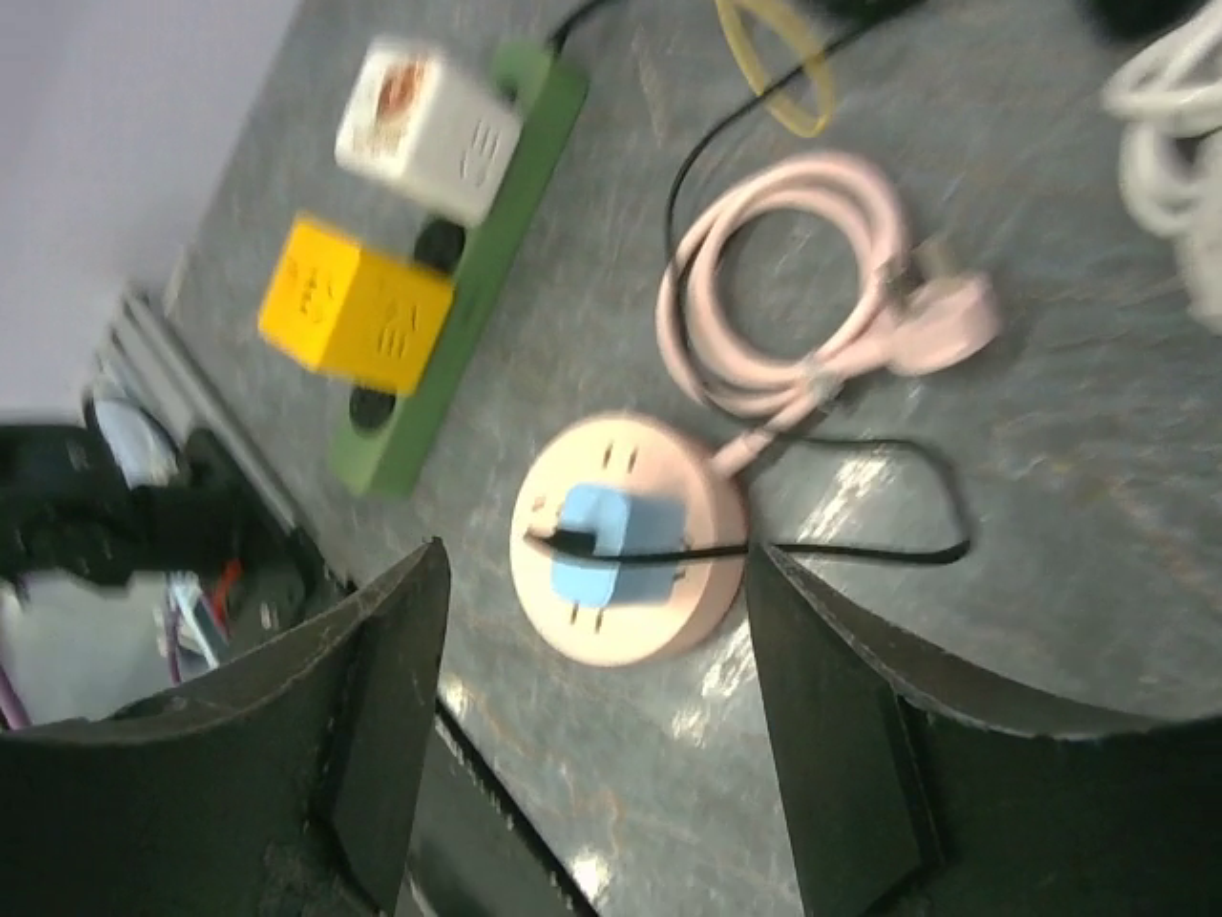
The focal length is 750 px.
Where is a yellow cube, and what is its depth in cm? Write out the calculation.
Location: (359, 308)
Endpoints: (274, 277), (431, 345)
Span in the image = √((431 - 274)² + (345 - 277)²) = 171 px
True span ≈ 8.0 cm
Depth = focal length × true span / span in the image = 750 × 8.0 / 171 = 35.1 cm
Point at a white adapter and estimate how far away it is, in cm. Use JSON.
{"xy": [430, 130], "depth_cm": 32.3}
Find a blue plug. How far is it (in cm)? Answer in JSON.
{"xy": [615, 545], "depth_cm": 25.0}
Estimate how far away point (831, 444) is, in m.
0.286
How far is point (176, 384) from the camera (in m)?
0.585
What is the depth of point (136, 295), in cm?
66.6
